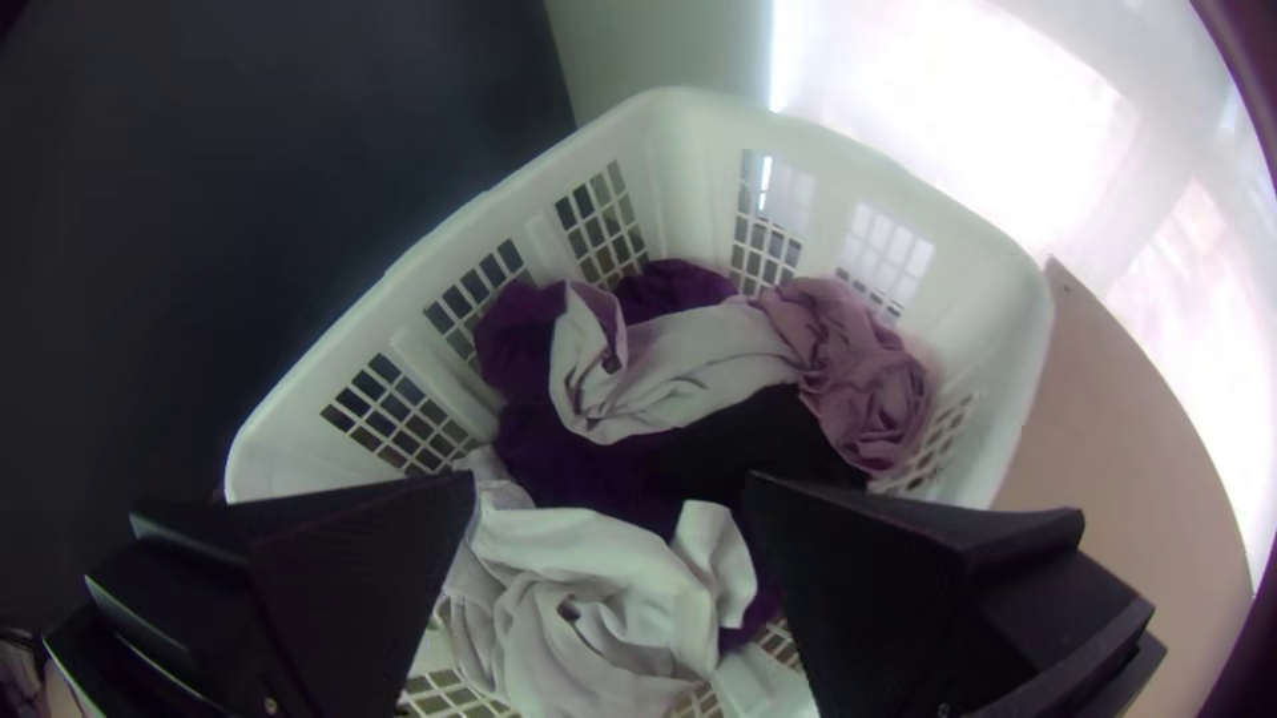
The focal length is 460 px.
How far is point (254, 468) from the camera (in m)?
0.288
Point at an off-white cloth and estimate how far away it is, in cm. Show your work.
Pixel: (649, 375)
Endpoints: (551, 359), (794, 382)
Apparent size = √((794 - 551)² + (382 - 359)²) = 244 px
True size ≈ 20.5 cm
Distance from the camera = focal length × true size / apparent size = 460 × 20.5 / 244 = 38.6 cm
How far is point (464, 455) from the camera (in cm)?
46.7
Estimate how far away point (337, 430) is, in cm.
34.5
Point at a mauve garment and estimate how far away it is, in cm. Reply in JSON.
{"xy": [862, 384], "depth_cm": 33.6}
